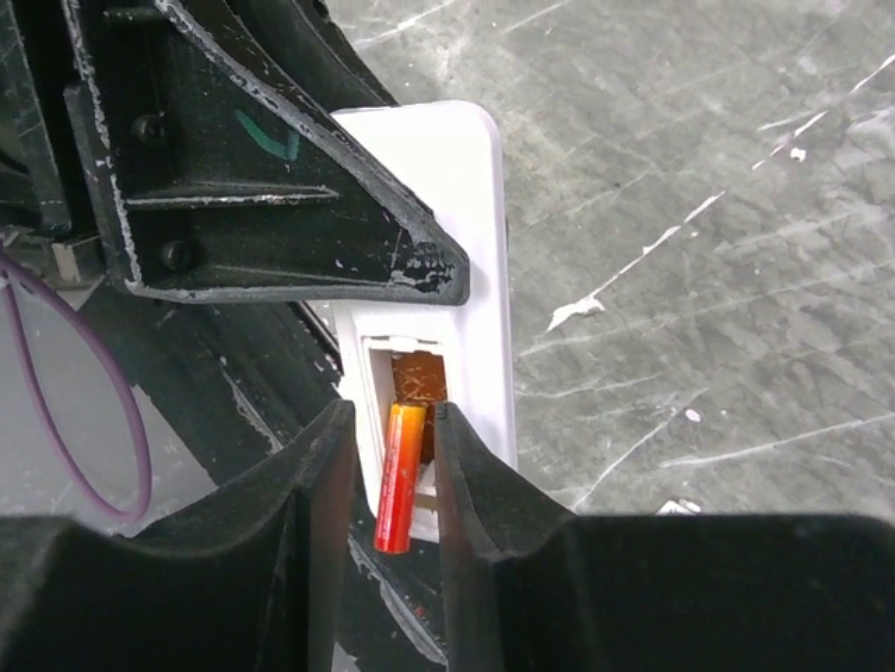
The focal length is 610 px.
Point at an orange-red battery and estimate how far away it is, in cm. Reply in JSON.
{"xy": [406, 420], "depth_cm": 16.7}
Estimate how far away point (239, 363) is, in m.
0.385
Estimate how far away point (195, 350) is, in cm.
39.0
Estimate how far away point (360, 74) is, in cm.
15.8
